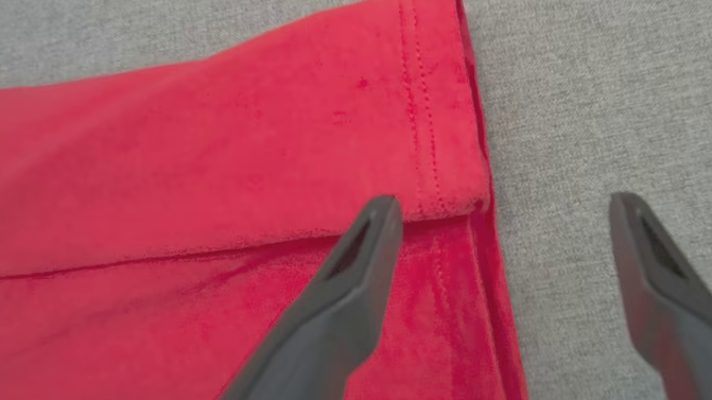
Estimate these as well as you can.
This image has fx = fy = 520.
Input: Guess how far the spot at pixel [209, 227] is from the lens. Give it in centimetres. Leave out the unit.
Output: 15.9
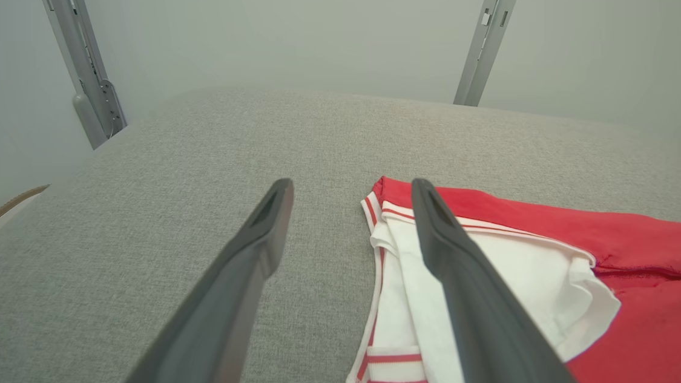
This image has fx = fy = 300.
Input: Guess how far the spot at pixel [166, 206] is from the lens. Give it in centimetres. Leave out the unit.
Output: 25.2
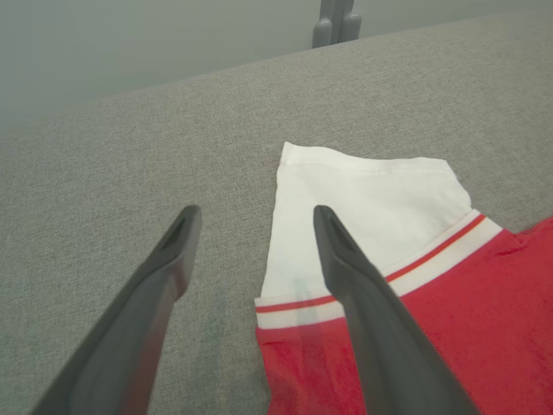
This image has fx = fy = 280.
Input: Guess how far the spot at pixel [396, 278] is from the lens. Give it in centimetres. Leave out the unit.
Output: 17.6
